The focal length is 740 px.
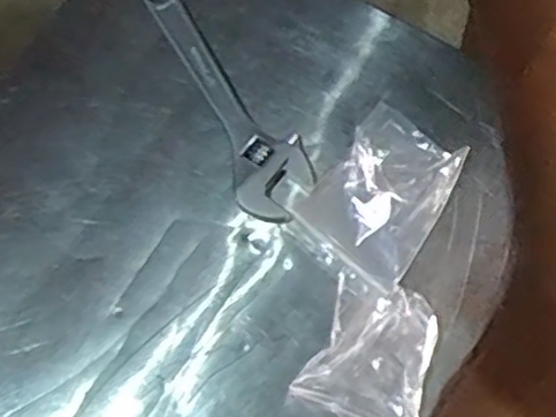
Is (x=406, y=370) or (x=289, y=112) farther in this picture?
(x=289, y=112)

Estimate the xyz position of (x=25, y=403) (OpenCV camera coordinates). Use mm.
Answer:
(-148, 114, 437)

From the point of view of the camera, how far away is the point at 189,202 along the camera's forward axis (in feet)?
1.535

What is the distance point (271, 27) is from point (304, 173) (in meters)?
0.117

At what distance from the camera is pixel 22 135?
49.0 centimetres

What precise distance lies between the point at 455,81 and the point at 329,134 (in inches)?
3.93

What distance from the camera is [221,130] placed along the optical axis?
481mm

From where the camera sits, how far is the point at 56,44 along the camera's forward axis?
0.505 m

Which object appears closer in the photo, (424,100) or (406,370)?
(406,370)

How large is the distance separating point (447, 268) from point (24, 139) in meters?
0.285

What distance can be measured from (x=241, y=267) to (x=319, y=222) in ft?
0.182

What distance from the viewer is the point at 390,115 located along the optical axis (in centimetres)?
46.8

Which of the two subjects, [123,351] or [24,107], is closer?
[123,351]

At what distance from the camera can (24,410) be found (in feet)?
1.429

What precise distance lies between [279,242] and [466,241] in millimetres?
118

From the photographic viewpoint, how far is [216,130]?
481mm

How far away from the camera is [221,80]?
49.6 centimetres

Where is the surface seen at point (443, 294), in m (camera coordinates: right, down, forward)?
(0.101, 0.052, 0.447)

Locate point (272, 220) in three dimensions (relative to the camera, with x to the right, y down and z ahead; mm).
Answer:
(-3, 8, 459)

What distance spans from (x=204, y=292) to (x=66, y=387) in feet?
0.321

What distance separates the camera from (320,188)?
1.513 ft
